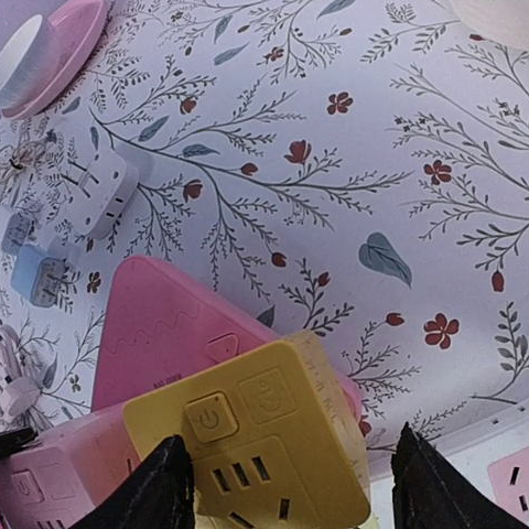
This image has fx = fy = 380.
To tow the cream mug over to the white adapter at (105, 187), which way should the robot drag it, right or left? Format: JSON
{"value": "left"}
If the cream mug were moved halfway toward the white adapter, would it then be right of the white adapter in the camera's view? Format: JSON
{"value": "yes"}
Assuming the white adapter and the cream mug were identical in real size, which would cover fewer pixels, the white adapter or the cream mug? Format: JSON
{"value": "the white adapter"}
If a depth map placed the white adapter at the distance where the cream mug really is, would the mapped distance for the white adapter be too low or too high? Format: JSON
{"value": "too low"}
